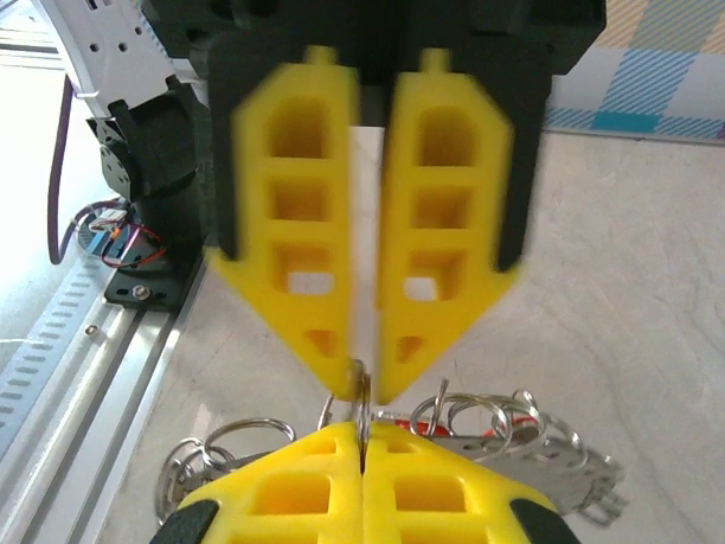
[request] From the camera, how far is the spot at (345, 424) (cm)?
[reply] 8.8
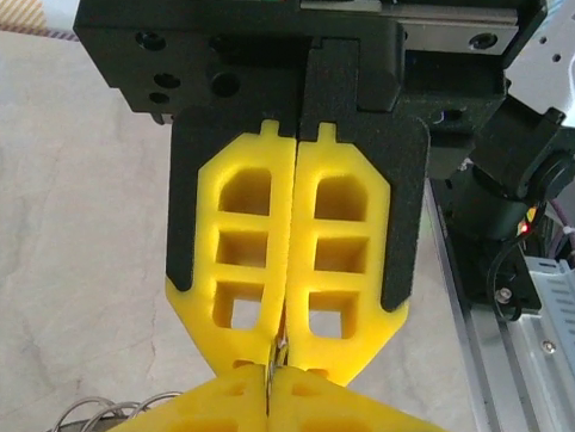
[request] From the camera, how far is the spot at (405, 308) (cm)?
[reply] 9.4
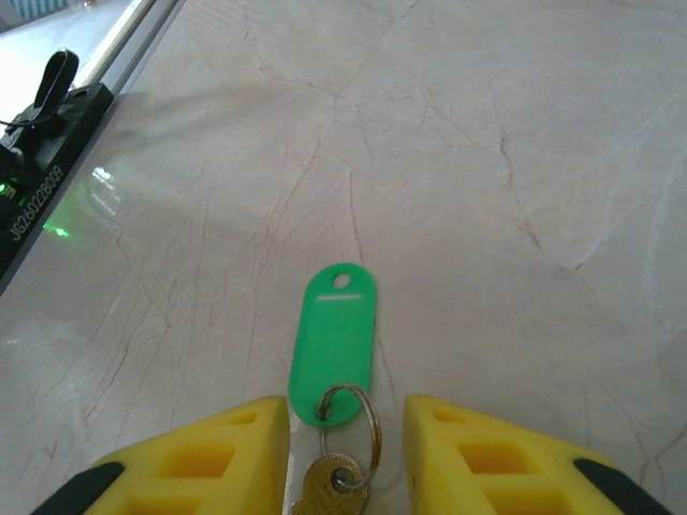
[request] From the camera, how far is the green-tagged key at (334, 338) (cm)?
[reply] 11.5
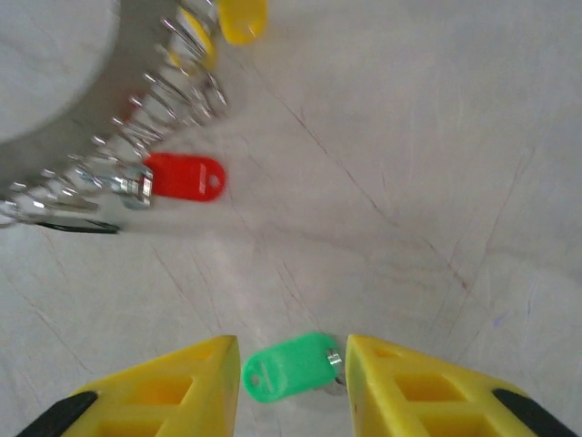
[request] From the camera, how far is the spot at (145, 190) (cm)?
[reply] 18.6
